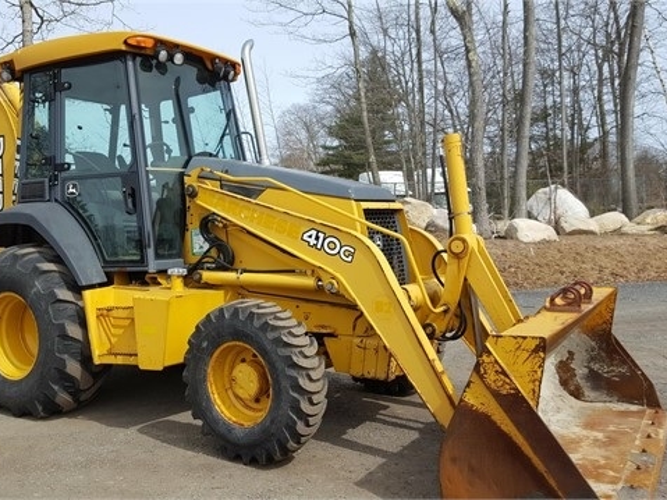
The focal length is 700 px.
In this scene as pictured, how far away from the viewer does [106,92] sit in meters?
5.20

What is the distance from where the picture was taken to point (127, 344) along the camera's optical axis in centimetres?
496

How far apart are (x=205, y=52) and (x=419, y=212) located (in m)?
11.4

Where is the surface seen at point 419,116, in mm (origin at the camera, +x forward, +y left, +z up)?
(29923, -3638, 5660)

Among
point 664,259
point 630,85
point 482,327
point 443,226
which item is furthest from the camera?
point 630,85

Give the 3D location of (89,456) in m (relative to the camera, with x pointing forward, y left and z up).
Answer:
(4.39, 1.56, -1.32)

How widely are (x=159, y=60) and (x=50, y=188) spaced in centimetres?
136

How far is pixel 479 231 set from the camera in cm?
1551

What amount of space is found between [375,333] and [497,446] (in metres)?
1.17

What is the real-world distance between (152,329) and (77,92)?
79.1 inches

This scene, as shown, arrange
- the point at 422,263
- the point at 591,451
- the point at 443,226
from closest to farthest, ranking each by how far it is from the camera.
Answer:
the point at 591,451
the point at 422,263
the point at 443,226

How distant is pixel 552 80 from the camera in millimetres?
37212

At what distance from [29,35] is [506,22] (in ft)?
65.3

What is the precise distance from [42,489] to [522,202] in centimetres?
1516

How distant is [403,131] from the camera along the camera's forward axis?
110ft

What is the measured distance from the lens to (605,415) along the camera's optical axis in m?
4.40

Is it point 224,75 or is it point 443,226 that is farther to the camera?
point 443,226

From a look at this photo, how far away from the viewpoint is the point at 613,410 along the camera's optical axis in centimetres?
452

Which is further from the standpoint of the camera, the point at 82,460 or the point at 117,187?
the point at 117,187

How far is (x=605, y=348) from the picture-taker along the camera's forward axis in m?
4.83

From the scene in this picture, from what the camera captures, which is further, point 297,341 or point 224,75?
point 224,75

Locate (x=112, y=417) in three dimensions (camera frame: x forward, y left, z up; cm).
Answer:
(524, 169, -127)

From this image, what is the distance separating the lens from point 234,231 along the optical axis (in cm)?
494
